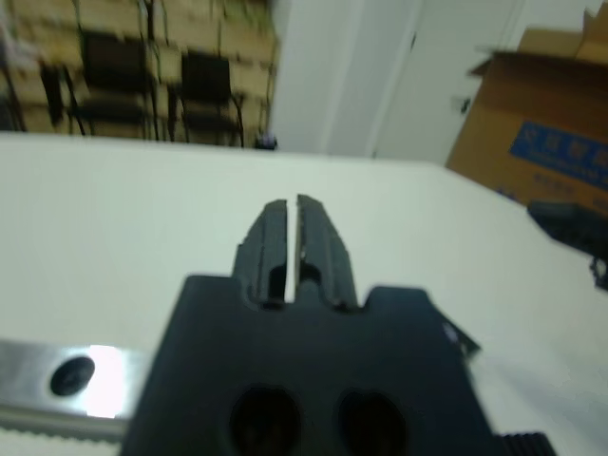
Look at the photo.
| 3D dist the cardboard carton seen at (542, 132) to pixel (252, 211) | 212.4 cm |
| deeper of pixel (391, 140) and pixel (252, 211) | pixel (391, 140) |
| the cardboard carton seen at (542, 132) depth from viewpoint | 169.0 cm |
